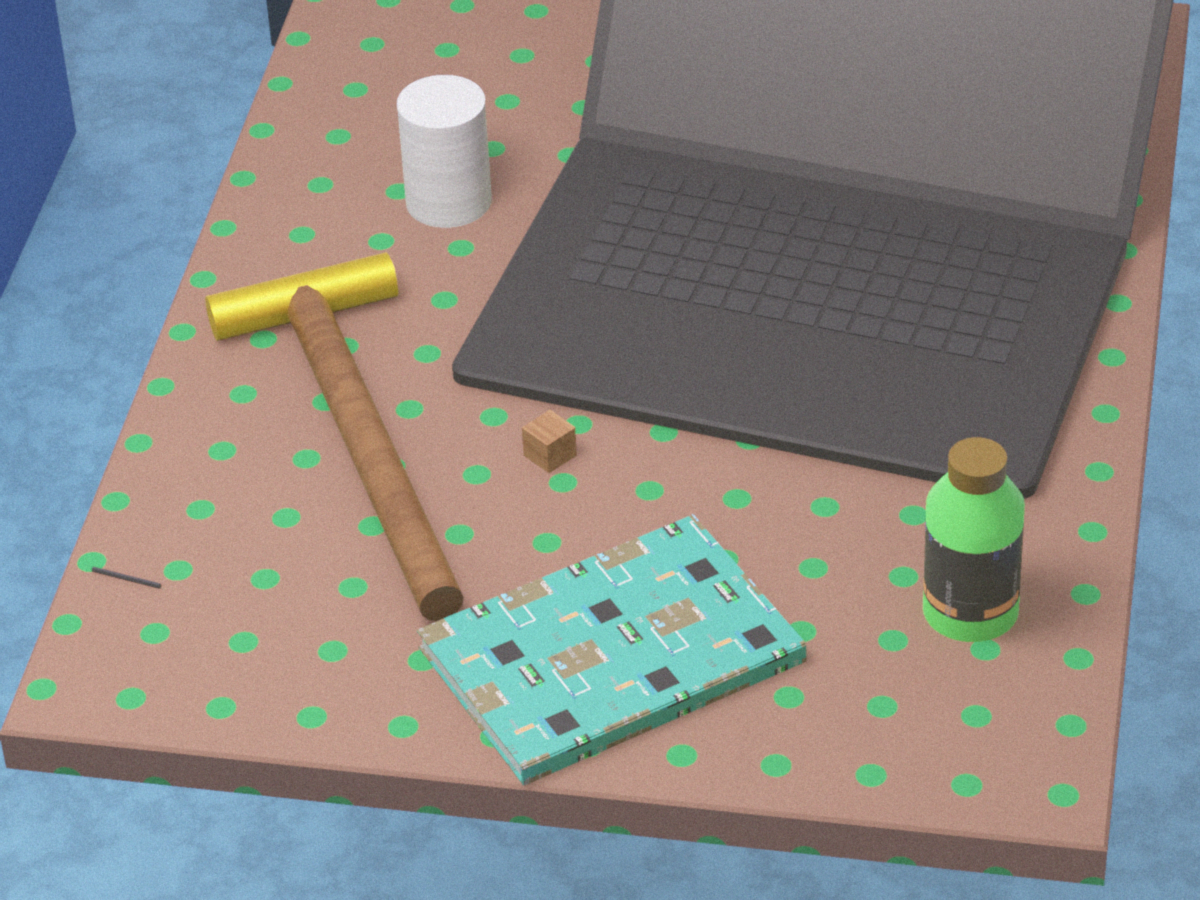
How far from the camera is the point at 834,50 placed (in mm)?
2239

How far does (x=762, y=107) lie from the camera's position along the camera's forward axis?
88.84 inches

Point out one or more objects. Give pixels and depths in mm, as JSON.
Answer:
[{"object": "block", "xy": [549, 441], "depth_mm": 2071}]

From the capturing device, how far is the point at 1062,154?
7.239 ft

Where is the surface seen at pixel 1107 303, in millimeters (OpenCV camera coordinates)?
(296, -86, 2173)

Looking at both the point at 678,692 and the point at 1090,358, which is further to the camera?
the point at 1090,358

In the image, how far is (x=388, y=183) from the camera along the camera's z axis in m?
2.284

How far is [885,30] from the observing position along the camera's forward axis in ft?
7.313

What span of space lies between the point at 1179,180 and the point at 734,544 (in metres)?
1.422

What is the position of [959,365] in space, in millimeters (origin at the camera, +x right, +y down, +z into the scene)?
(205, -48, 2121)

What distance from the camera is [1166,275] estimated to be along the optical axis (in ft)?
10.678

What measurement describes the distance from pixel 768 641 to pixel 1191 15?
5.663 feet

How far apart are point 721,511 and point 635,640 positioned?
0.123 metres

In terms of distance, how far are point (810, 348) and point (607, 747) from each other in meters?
0.322

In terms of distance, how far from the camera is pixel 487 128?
2.322m

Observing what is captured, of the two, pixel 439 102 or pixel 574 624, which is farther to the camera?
pixel 439 102

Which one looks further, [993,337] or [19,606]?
[19,606]

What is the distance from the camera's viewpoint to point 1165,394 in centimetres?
313.9
